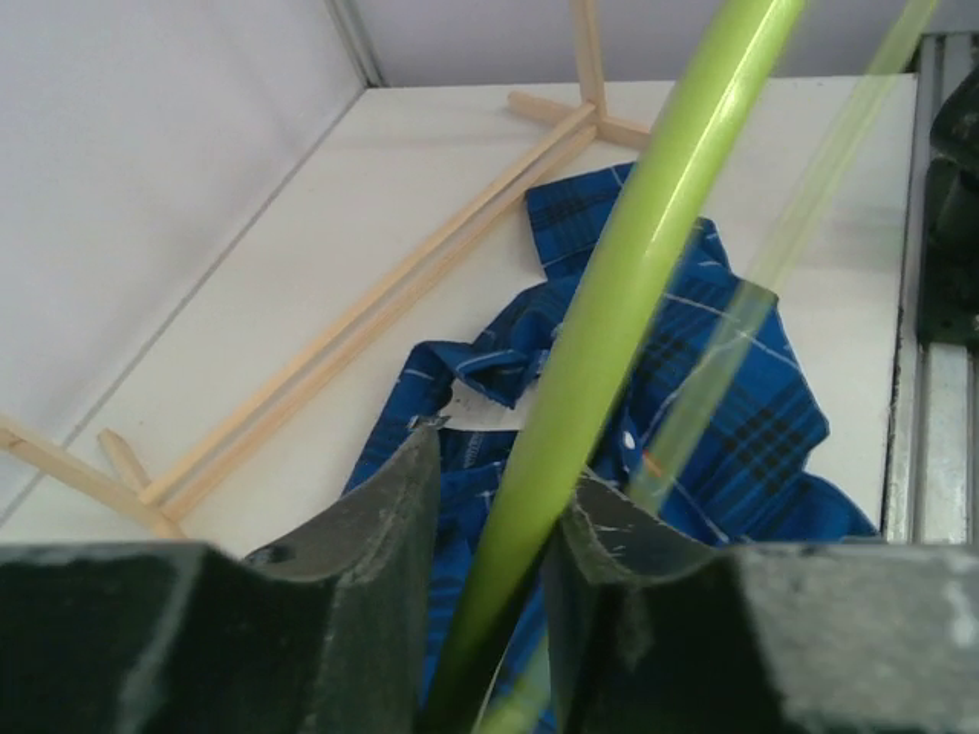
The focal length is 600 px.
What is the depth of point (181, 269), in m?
0.719
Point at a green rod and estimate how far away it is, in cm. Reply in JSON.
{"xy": [701, 121], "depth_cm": 8.7}
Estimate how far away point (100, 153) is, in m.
0.613
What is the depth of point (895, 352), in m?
0.434
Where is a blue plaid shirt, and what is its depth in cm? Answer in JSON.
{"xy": [742, 488], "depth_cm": 32.7}
